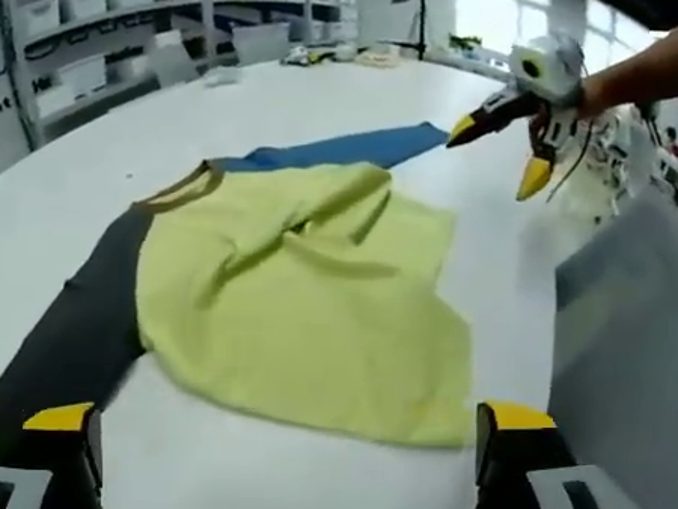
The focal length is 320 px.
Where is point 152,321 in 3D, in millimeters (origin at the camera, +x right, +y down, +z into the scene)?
(-143, 52, 214)

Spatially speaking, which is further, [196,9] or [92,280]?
[196,9]

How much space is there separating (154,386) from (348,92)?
0.84 metres

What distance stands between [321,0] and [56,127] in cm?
331.8

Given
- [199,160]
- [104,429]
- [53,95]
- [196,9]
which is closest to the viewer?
[104,429]

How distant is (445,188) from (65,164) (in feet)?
2.36

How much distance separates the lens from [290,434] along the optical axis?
0.17 meters

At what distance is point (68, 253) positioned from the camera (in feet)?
0.90

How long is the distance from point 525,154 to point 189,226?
65.2 cm

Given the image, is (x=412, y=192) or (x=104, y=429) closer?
(x=104, y=429)

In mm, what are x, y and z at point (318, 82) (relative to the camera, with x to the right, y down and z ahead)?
(-50, -555, 926)

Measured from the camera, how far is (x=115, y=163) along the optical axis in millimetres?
454

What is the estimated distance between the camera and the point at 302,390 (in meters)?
0.20

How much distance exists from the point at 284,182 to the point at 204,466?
1.046 feet

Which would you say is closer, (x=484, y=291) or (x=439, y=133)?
(x=484, y=291)

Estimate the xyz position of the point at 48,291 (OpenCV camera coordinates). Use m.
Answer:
(-0.299, 0.037, 0.230)

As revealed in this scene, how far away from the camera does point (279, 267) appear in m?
0.28

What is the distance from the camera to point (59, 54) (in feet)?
4.38

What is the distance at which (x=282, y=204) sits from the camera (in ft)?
1.10

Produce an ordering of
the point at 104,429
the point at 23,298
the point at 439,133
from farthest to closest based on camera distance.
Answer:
the point at 439,133, the point at 23,298, the point at 104,429

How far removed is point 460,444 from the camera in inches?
6.80

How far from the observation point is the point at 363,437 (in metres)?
0.18

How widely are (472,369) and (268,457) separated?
0.515 ft
